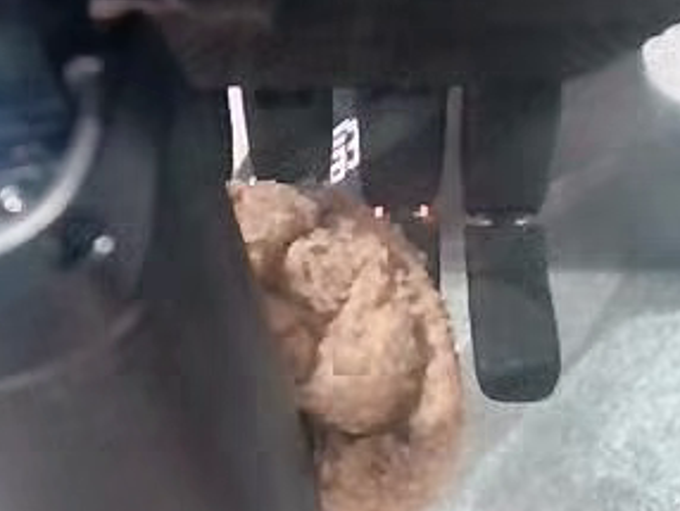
In this picture, how far from the camera is point (205,455)? (Unit: cm) Roughly is fine.
About 7 cm.
the depth at point (674,417)? (Unit: cm) Roughly is fine.
About 50 cm.
In this picture, how far from the camera is point (74,386)? (Unit: cm) Roughly is fine.
About 6 cm.
Which is the far one, point (98,274) or point (655,445)?
Point (655,445).
Depth to point (626,326), please. (Unit: cm) Roughly is fine.
About 56 cm.
i need the depth for point (616,293)
(Unit: cm) Roughly is fine.
About 58 cm.
distance from point (205,455) to point (98,274)? (Unit: cm) Roughly is fine.
About 2 cm.
